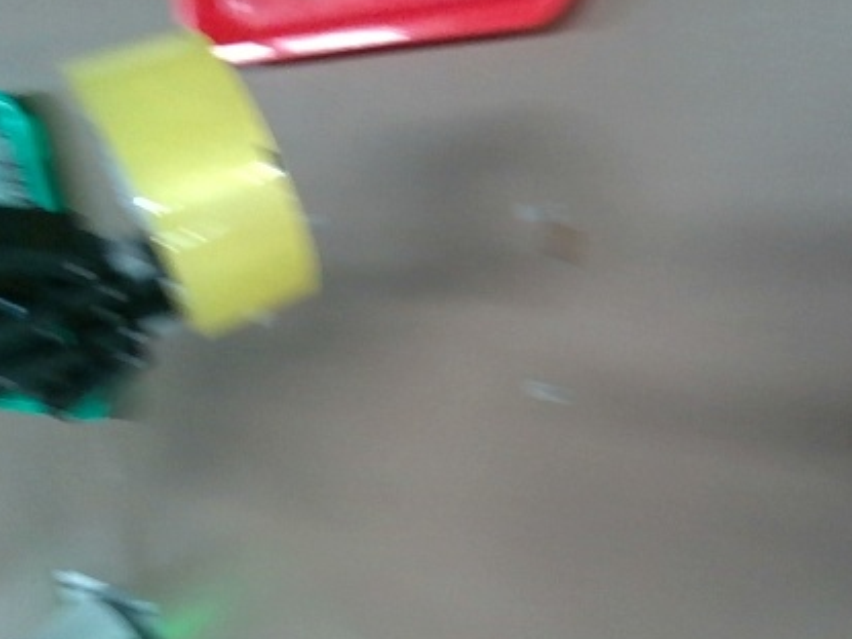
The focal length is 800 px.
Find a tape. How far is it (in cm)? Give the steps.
Pixel: (189, 140)
Edge pixels: (135, 205), (272, 139)
Size in pixels = sqrt((272 - 135)^2 + (205 - 139)^2) = 152 px
True size: about 5.7 cm
Distance = focal length * true size / size in pixels = 800 * 5.7 / 152 = 30.0 cm
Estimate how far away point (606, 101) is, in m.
0.497
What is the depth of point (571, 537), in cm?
63.5
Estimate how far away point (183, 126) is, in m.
0.297
